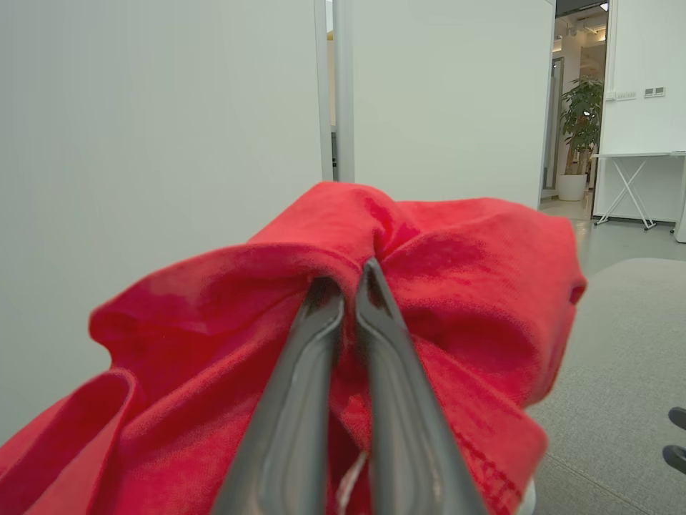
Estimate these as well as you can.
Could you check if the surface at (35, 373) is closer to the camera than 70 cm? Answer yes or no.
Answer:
Yes.
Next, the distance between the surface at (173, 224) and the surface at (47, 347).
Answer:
24.6 cm.
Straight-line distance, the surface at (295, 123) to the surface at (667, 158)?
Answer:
391.0 cm.
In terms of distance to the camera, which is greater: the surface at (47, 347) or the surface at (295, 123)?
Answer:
The surface at (295, 123).
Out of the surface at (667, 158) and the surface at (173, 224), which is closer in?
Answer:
The surface at (173, 224).
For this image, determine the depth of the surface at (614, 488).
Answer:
36.0 cm.
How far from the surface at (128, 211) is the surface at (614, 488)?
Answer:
70.1 cm.
